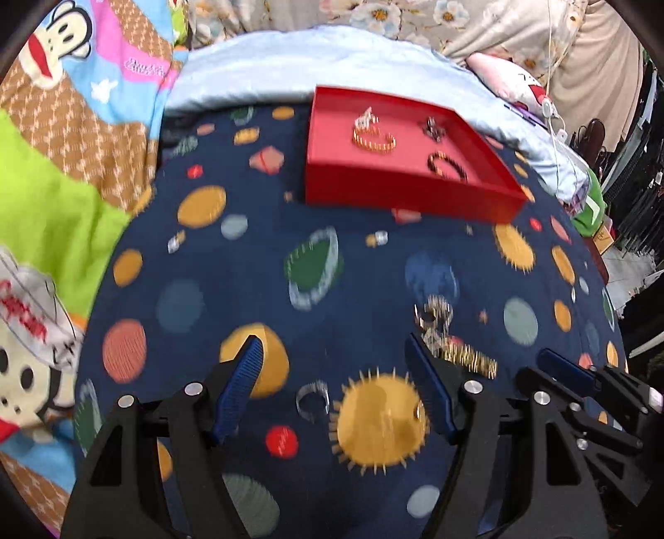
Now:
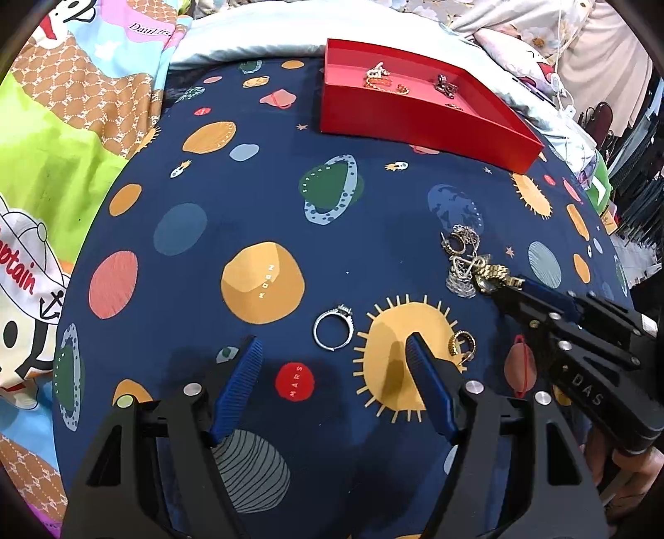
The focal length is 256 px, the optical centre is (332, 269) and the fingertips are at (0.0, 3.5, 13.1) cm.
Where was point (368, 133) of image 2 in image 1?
[351, 203]
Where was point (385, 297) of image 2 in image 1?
[358, 370]
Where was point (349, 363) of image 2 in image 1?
[325, 429]
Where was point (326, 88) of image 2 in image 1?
[308, 166]
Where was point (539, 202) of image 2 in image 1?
[521, 255]
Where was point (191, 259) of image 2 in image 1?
[191, 337]
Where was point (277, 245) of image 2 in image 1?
[266, 327]
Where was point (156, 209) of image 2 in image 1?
[156, 282]
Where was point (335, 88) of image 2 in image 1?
[317, 167]
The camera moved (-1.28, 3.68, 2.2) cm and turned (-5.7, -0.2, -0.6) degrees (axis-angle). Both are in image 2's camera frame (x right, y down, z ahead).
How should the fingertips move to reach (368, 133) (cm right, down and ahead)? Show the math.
In image 1: (351, 203)
Lens distortion: too large to triangulate
Depth by eye ≈ 20.1 cm
Right of the camera ≈ 3.2 cm
Down from the camera ≈ -12.0 cm
From the fingertips = (right, down, depth) - fingertips = (3.2, -12.0, 20.1) - (0.0, 3.5, 13.1) = (3.2, -15.5, 7.0) cm
Between the fingers? no
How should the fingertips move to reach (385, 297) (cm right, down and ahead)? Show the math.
In image 1: (358, 370)
Lens distortion: too large to triangulate
Depth by eye ≈ 14.0 cm
Right of the camera = (x - centre x) · depth / focal length = (385 - 332) · 14.0 / 256 = 2.9 cm
Down from the camera = (y - centre y) · depth / focal length = (297 - 269) · 14.0 / 256 = 1.5 cm
From the fingertips = (right, down, depth) - fingertips = (2.9, 1.5, 14.0) - (0.0, 3.5, 13.1) = (2.9, -2.0, 0.9) cm
Between the fingers? maybe
